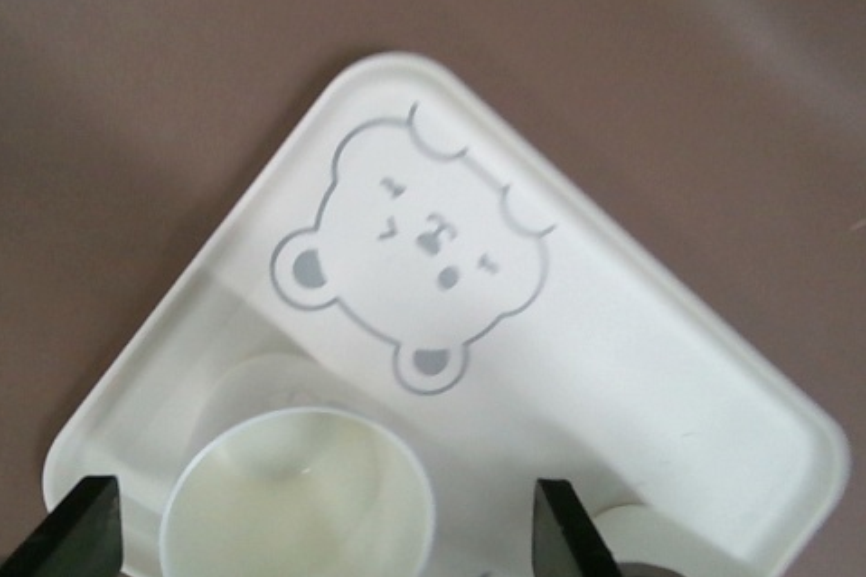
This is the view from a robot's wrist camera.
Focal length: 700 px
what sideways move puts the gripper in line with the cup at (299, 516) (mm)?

left by 16mm

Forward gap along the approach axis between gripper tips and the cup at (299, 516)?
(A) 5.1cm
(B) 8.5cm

B

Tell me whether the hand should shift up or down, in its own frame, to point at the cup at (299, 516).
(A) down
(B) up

A

